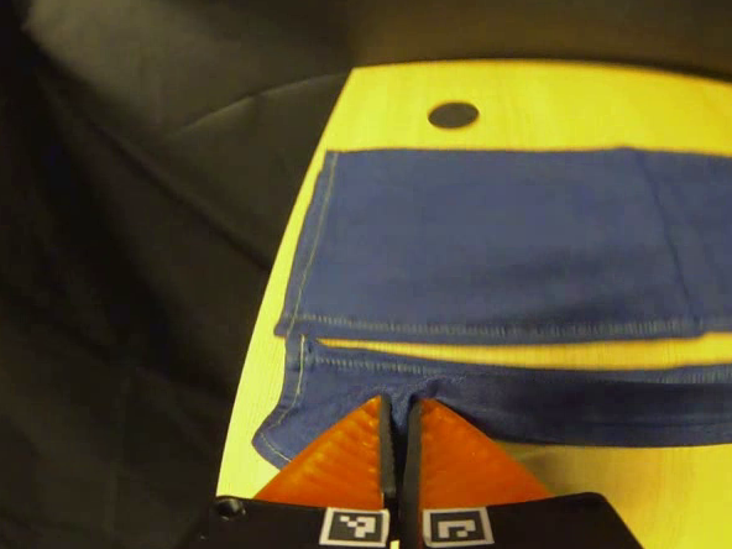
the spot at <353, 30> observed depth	34.4 centimeters
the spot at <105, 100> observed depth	39.7 centimeters
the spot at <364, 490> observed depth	8.1 centimeters
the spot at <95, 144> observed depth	44.2 centimeters
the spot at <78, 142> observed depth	42.0 centimeters
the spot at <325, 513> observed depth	6.7 centimeters
